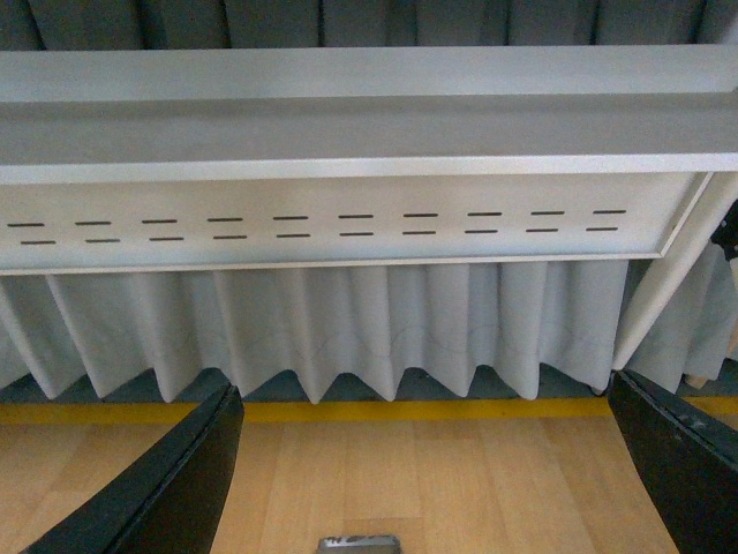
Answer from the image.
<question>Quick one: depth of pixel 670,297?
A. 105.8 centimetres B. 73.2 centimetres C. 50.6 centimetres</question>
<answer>B</answer>
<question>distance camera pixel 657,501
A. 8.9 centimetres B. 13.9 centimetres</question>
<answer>A</answer>
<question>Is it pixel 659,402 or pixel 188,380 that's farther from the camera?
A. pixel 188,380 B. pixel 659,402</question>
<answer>A</answer>
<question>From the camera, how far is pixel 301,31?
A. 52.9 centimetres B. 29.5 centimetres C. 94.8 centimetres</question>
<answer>A</answer>
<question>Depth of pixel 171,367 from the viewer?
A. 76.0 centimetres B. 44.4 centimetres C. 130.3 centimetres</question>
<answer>A</answer>
